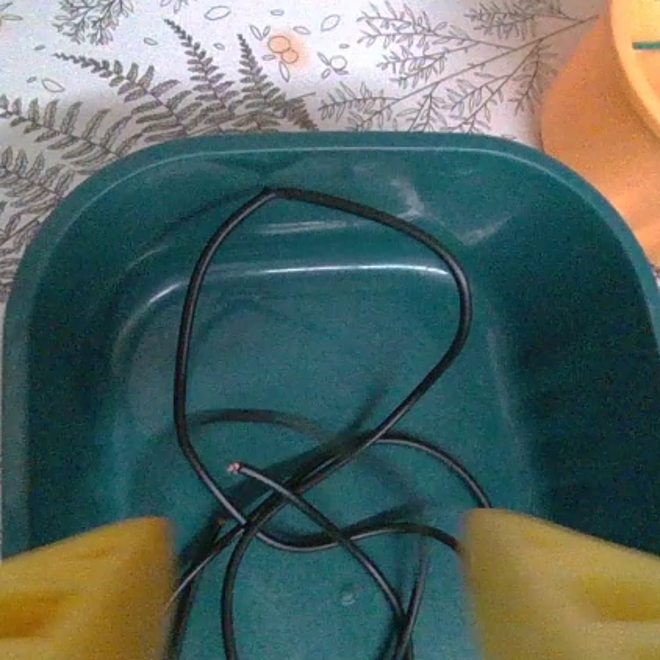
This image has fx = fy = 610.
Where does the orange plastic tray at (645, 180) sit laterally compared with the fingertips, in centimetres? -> 11.1 cm right
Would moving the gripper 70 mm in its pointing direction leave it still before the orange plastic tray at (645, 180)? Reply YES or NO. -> YES
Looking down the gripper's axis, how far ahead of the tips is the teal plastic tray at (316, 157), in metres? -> 0.089 m
